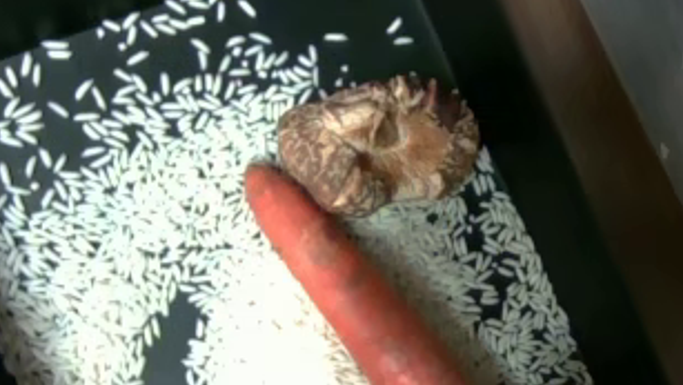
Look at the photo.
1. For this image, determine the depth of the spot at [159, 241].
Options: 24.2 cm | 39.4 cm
24.2 cm
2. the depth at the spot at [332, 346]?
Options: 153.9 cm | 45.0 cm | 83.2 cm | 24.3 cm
24.3 cm
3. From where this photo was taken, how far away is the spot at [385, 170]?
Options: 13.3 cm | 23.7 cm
23.7 cm
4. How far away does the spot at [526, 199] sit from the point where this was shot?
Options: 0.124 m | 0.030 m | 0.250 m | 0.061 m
0.250 m
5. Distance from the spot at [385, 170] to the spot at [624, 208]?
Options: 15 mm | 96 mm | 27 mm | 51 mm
96 mm
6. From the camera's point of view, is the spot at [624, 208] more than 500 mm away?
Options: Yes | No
No
